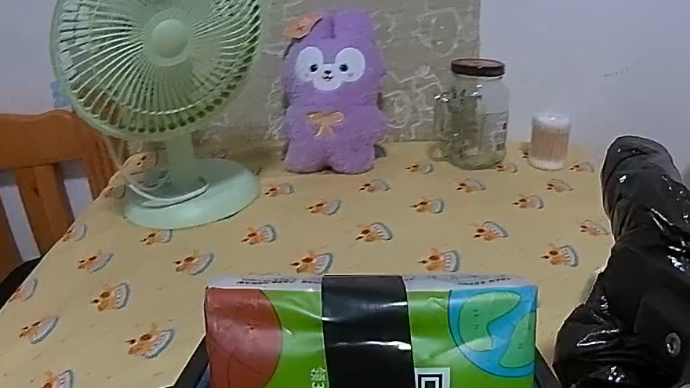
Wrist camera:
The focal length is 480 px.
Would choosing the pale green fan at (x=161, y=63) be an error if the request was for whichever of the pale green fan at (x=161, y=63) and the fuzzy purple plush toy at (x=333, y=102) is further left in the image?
No.

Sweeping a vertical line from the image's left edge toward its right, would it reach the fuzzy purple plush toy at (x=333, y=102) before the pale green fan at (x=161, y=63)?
No.

